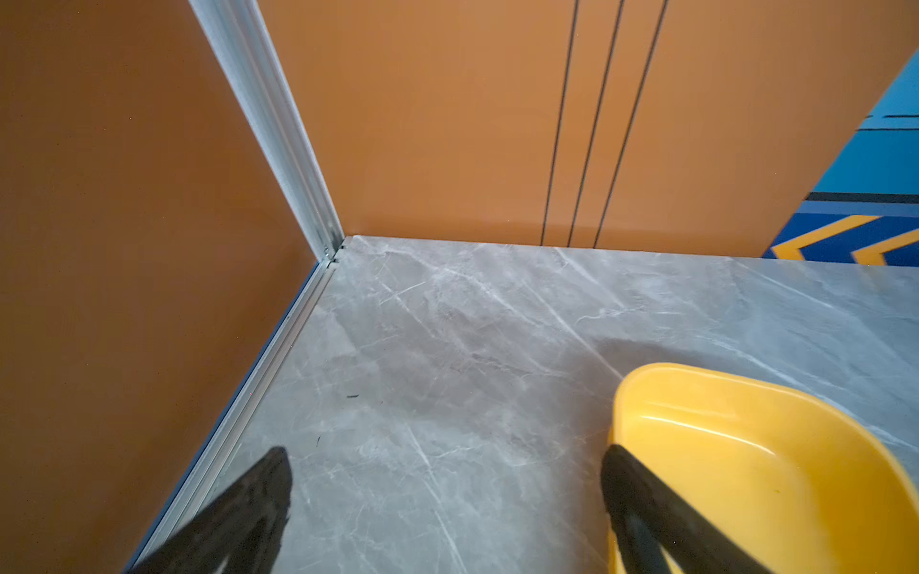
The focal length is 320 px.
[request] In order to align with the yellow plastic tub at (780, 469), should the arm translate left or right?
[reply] Right.
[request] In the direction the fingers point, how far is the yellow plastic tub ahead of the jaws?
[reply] 3.9 inches.
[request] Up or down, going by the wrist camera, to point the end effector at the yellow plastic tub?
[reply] Down.
